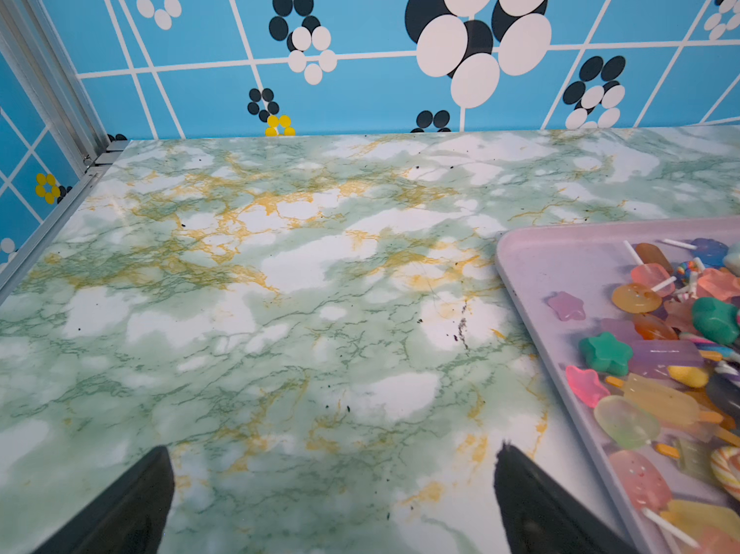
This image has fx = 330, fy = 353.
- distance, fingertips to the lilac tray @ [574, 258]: 250mm.
